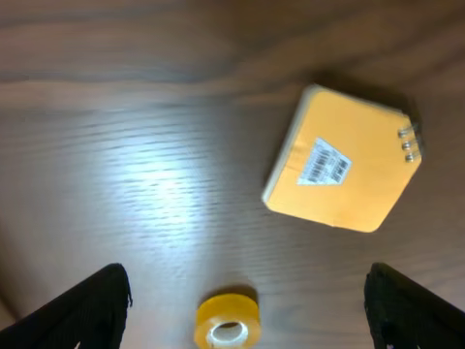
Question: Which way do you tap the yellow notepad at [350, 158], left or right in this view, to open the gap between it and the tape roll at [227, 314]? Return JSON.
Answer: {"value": "right"}

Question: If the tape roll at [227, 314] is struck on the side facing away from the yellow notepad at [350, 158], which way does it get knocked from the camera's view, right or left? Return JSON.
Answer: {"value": "right"}

